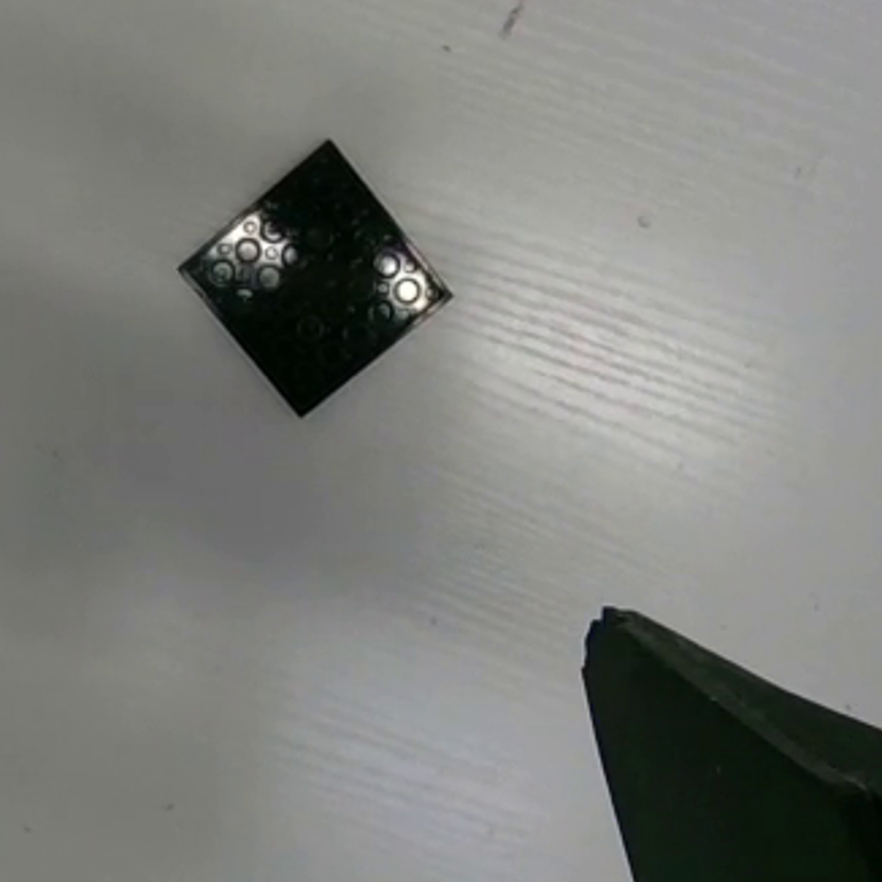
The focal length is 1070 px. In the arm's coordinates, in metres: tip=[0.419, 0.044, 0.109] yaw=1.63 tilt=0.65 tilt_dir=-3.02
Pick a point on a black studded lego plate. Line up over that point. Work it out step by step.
Black studded lego plate: pixel (315, 277)
Going straight down, the gripper lands at: (290, 461)
Offset right in the image ≈ 0.006 m
Offset up in the image ≈ 0.046 m
Image right, in the arm's axes = (cos(yaw), sin(yaw)) = (cos(1.63), sin(1.63)) = (-0.059, 0.998)
Image up, in the arm's axes = (-sin(yaw), cos(yaw)) = (-0.998, -0.059)
Move = offset right × image right + offset up × image up = 0.006 × (-0.059, 0.998) + 0.046 × (-0.998, -0.059) = (-0.046, 0.003) m
New position = tip + move = (0.419, 0.044) + (-0.046, 0.003) = (0.373, 0.047) m
Distance to move = √((-0.046)² + 0.003²) = 0.046 m
Lined up already (within 0.02 m)? 0.046 ≥ 0.02, so no
